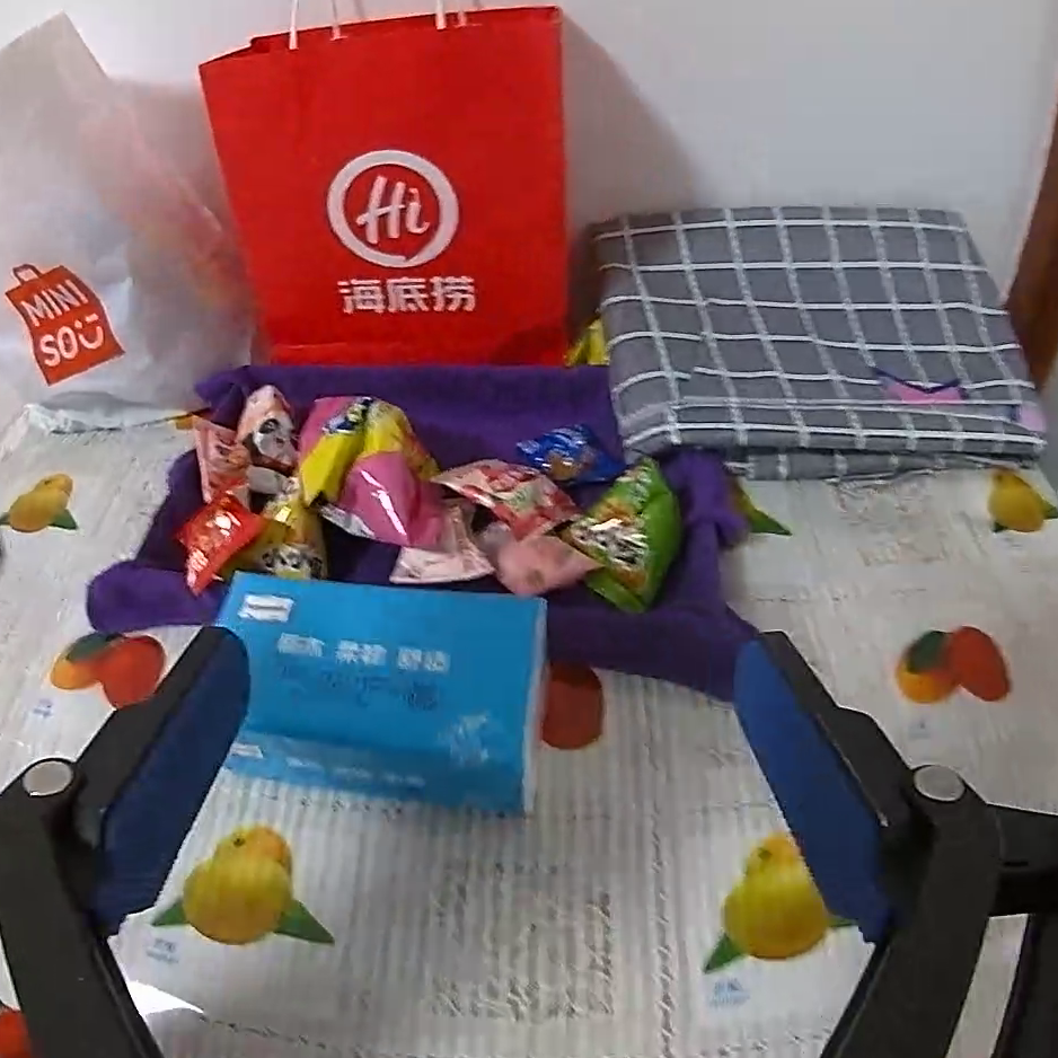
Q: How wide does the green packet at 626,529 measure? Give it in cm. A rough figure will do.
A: Measured across, the green packet at 626,529 comes to 7 cm.
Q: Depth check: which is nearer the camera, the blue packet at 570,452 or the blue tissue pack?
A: From the camera's viewpoint, the closer of the blue packet at 570,452 and the blue tissue pack is the blue tissue pack.
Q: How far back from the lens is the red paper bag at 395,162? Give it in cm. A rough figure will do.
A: The range from the camera to the red paper bag at 395,162 is 40 cm.
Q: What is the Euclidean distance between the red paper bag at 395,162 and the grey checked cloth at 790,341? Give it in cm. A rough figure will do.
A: Between the red paper bag at 395,162 and the grey checked cloth at 790,341, the distance is 30 cm.
